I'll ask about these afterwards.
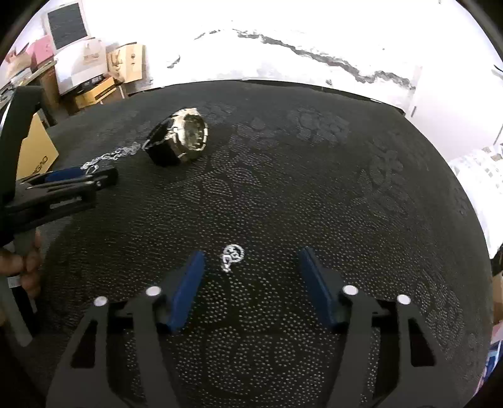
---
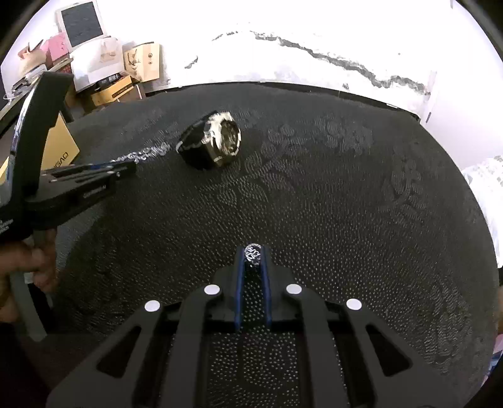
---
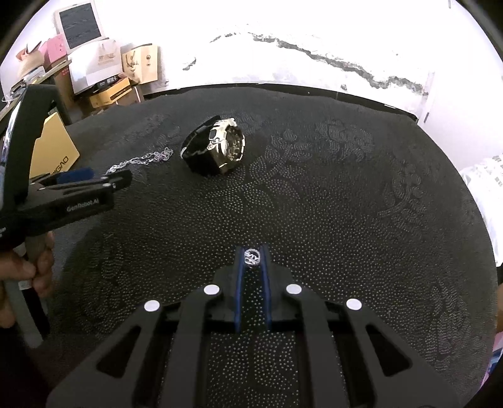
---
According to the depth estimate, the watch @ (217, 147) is sixteen centimetres from the camera.
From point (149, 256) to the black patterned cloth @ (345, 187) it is nineteen centimetres.
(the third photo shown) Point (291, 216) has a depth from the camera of sixteen centimetres.
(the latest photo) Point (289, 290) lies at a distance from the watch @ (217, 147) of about thirteen centimetres.
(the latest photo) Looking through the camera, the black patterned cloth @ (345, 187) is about eighteen centimetres away.
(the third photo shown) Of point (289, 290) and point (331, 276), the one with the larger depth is point (331, 276).
